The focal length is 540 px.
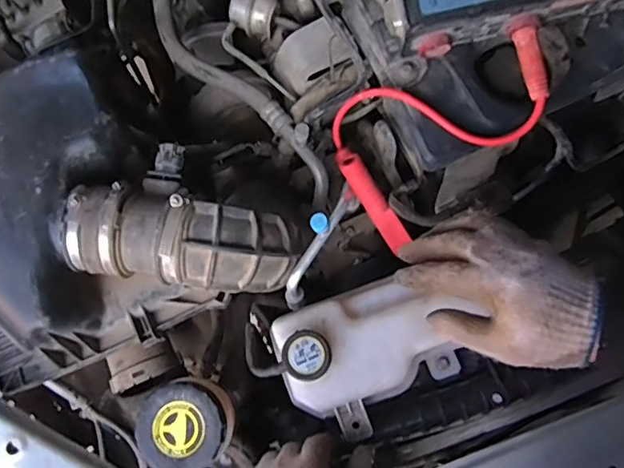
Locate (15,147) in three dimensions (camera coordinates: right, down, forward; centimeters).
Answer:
(-29.5, -8.6, 52.1)

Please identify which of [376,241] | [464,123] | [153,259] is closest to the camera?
[153,259]

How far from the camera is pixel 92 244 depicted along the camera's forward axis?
506 mm

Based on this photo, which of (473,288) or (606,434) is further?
(606,434)

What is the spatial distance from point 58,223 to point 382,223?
34.1cm

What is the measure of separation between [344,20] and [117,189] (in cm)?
31.7

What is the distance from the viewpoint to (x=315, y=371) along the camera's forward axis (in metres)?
0.533

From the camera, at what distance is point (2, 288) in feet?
1.658

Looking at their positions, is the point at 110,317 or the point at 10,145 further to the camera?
the point at 110,317

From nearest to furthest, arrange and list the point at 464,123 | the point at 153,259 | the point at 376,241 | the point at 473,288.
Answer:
the point at 473,288, the point at 153,259, the point at 464,123, the point at 376,241

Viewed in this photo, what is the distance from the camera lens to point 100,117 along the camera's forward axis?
536mm

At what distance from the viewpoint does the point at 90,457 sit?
0.517m

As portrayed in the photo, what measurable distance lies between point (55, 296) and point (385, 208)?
35.7 cm

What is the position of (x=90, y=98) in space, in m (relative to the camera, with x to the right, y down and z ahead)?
(-0.227, -0.139, 0.540)

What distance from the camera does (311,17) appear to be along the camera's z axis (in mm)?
657

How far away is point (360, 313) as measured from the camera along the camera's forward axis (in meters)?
0.579

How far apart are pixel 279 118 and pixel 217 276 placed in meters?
0.216

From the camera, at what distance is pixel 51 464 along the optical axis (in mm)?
510

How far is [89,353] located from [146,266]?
0.476 feet

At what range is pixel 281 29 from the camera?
668 mm

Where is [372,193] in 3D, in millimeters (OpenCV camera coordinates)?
(66, -44, 597)

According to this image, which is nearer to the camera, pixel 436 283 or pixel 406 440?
pixel 436 283

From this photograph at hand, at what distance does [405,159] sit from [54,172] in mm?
377
